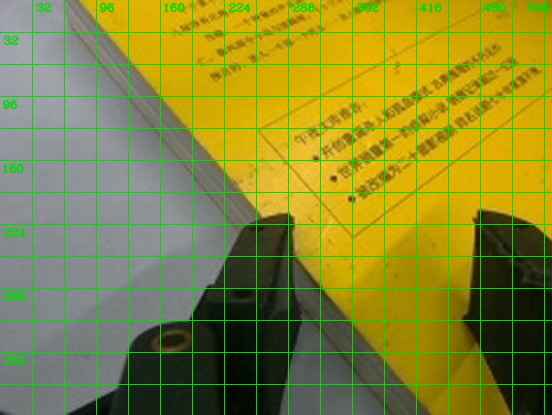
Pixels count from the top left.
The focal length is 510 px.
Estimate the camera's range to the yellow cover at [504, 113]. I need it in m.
The depth is 0.133 metres.

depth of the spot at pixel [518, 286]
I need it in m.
0.073 metres or so.

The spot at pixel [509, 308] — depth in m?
Looks like 0.076 metres.

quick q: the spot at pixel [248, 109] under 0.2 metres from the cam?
yep

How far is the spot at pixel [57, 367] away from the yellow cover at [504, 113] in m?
approx 0.123 metres

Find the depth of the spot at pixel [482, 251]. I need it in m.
It's roughly 0.086 metres from the lens.

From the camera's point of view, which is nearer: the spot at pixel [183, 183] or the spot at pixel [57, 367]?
Should be the spot at pixel [57, 367].

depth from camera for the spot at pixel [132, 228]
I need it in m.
That's 0.125 metres.

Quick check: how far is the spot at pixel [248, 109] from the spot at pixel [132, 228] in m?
Estimated: 0.039 metres.

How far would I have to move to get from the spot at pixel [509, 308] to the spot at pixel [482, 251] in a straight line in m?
Straight line: 0.013 metres.

